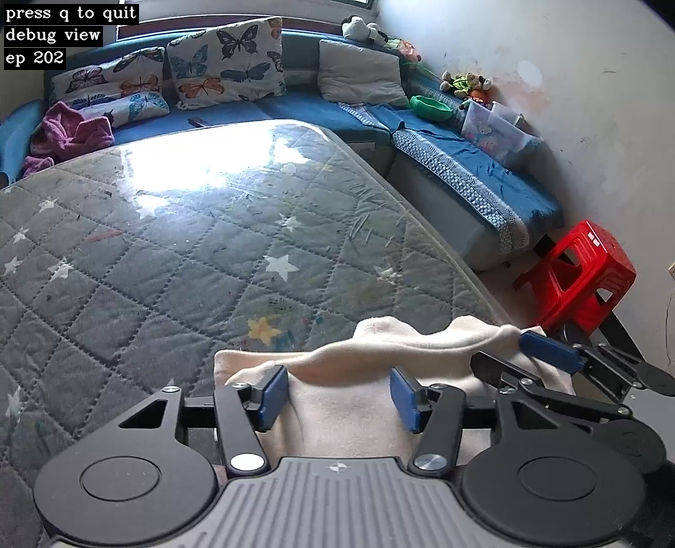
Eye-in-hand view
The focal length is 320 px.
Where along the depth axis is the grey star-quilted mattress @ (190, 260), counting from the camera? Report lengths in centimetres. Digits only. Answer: 22.4
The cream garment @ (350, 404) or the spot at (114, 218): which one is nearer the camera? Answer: cream garment @ (350, 404)
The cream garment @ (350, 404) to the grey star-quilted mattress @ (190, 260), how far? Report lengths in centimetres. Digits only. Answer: 16.2
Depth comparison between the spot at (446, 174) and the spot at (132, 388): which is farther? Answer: spot at (446, 174)
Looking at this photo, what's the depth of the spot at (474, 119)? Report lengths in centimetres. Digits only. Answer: 148.6
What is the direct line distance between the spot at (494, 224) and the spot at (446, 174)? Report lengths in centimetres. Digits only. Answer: 32.1
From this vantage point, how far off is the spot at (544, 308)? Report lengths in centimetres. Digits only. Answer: 116.1
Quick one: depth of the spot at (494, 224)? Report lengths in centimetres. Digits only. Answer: 113.3
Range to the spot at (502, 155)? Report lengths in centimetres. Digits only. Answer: 144.7
